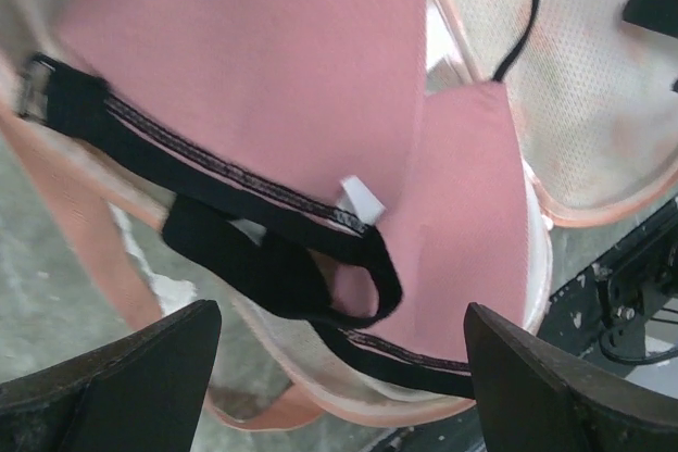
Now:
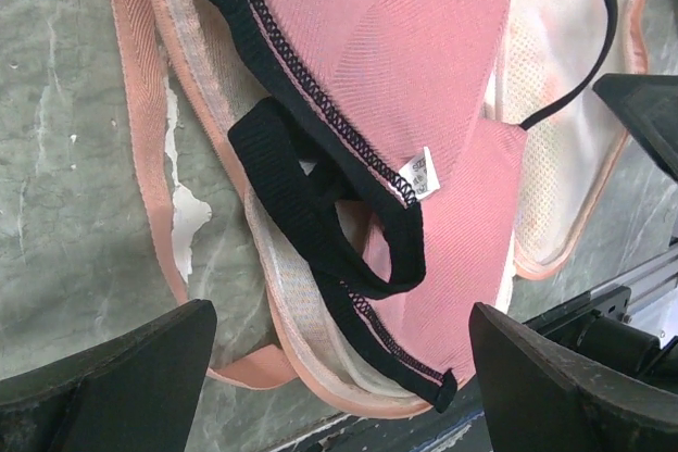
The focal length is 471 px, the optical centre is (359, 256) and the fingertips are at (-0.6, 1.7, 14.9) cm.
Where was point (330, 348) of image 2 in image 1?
[349, 374]
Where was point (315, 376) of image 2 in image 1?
[339, 406]
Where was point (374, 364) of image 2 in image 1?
[394, 381]
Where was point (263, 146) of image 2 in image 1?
[190, 233]
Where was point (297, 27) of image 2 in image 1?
[181, 116]
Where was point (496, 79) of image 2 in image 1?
[451, 33]
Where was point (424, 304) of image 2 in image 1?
[439, 303]
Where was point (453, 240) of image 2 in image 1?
[458, 226]
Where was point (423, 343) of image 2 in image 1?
[448, 342]
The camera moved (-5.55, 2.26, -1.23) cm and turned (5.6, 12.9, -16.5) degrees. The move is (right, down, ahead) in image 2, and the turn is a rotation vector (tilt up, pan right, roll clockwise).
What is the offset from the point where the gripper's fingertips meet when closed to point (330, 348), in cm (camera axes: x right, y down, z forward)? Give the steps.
Match in image 1: (349, 374)
Lens distortion: small
Without the rotation = (349, 374) rotated by (-5.6, -12.9, 16.5) degrees = (197, 405)
Parallax in x = 197 − 330 = -133 px
Pixels from centre = 197 − 359 = -162 px
Depth = (focal length × move right − pixels from centre × move ahead) / parallax = (471 × (-5.55) − (-162) × (-1.23)) / (-133) = (-2614.05 − 199.26) / (-133) = -2813.31 / (-133) = 21.2 cm
Right of the camera = (x − centre x) × depth / focal length = (330 − 359) × 21.2 / 471 = -1.3 cm
Down from the camera = (y − centre y) × depth / focal length = (348 − 256) × 21.2 / 471 = 4.1 cm
Offset = (right, down, depth) − fingertips = (-1.3, 4.1, 21.2) − (-0.6, 1.7, 14.9) = (-0.7, 2.4, 6.3) cm
Would closing now pinch that exact spot? no
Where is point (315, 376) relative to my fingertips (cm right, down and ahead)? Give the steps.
Match in image 1: (339, 406)
Lens distortion: small
Without the rotation = (339, 406) rotated by (-5.6, -12.9, 16.5) degrees = (175, 438)
Parallax in x = 175 − 315 = -140 px
Pixels from centre = 175 − 359 = -184 px
Depth = (focal length × move right − pixels from centre × move ahead) / parallax = (471 × (-5.55) − (-184) × (-1.23)) / (-140) = (-2614.05 − 226.32) / (-140) = -2840.37 / (-140) = 20.3 cm
Right of the camera = (x − centre x) × depth / focal length = (315 − 359) × 20.3 / 471 = -1.9 cm
Down from the camera = (y − centre y) × depth / focal length = (376 − 256) × 20.3 / 471 = 5.2 cm
Offset = (right, down, depth) − fingertips = (-1.9, 5.2, 20.3) − (-0.6, 1.7, 14.9) = (-1.3, 3.5, 5.4) cm
Would closing now pinch that exact spot? no
